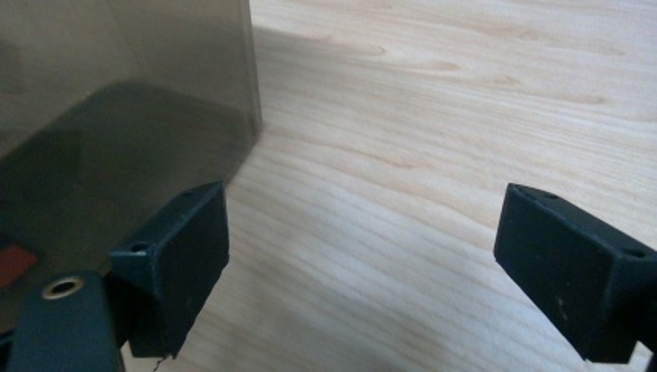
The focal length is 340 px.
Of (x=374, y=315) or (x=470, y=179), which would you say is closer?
(x=374, y=315)

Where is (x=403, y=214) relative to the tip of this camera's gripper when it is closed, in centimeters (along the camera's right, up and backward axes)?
(2.5, -0.7, -4.0)

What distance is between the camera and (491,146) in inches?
6.91

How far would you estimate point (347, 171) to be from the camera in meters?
0.169

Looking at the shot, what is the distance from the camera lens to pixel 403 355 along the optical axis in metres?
0.117

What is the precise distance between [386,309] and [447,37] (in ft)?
0.657

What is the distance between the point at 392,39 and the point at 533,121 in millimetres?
112

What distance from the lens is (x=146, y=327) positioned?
65mm

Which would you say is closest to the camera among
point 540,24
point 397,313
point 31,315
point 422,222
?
point 31,315

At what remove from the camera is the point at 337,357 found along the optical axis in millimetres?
118

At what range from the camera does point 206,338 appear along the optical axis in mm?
123

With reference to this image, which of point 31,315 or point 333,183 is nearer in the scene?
point 31,315

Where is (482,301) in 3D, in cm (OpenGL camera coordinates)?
(5.9, -4.4, -12.8)

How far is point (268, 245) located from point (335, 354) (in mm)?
51

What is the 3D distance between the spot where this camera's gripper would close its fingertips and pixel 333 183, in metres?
0.053

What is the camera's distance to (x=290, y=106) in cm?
20.0

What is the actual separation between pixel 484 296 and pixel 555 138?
0.338 ft

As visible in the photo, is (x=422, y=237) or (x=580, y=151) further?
(x=580, y=151)

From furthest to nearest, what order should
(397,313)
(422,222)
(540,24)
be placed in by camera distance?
(540,24) > (422,222) > (397,313)

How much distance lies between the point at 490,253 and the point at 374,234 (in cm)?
4.8

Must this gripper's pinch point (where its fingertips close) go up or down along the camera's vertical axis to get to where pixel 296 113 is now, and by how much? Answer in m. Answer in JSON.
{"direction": "up", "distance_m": 0.048}

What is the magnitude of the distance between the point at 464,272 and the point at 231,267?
3.73 inches

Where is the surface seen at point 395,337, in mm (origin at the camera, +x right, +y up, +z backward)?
(25, -55, -121)

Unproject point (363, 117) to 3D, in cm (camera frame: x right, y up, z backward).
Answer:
(2.0, 3.9, -19.3)

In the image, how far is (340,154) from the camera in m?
0.176

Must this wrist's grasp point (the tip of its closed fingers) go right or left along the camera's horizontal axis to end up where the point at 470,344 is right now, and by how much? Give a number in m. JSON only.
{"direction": "right", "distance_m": 0.042}

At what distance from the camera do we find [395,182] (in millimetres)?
163
